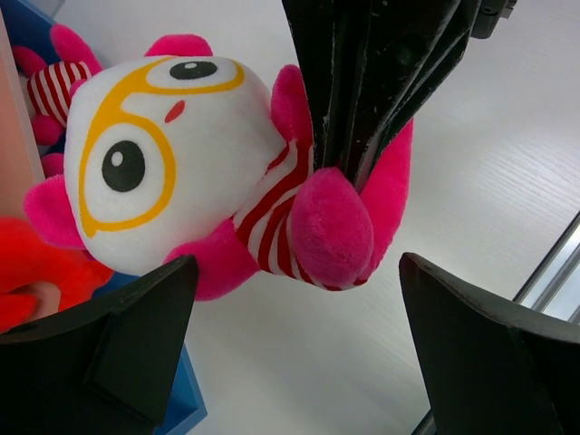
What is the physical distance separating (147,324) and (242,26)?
1.406 ft

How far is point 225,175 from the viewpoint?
14.8cm

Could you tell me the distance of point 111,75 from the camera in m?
0.17

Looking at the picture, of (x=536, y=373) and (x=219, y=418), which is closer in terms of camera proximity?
(x=536, y=373)

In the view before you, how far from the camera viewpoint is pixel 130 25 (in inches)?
18.85

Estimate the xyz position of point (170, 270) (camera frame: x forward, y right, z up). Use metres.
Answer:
(0.122, -0.043, -0.018)

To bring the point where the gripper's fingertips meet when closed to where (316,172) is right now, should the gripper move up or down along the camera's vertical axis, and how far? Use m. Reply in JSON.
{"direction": "up", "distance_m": 0.035}

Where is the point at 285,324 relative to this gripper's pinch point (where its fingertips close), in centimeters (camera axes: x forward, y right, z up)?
(23.0, -1.0, -9.5)

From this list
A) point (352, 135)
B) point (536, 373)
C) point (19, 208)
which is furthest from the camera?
point (19, 208)

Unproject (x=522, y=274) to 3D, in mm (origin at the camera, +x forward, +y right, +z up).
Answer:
(332, 216, -53)

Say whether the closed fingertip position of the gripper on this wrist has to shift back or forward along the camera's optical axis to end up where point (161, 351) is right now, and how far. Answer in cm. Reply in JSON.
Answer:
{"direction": "back", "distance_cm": 3.7}

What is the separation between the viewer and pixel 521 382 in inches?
2.66

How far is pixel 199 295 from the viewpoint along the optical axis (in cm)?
15.6

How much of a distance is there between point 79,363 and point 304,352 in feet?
1.06

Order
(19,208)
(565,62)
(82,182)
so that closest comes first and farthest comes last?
(82,182)
(19,208)
(565,62)

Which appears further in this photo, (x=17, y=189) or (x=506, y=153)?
(x=506, y=153)

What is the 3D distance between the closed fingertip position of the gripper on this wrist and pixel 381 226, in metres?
0.04

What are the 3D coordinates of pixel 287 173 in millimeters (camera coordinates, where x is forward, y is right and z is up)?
(150, -3, 19)

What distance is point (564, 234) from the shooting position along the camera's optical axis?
1.073ft

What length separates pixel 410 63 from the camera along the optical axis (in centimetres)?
9.3

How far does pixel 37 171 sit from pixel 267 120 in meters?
0.27

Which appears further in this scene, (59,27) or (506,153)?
(59,27)

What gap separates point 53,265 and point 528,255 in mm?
410

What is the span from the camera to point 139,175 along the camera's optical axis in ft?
0.48

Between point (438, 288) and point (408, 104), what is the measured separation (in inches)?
2.86

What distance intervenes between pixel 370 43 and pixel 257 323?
0.34 meters

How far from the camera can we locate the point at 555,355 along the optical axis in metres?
0.06
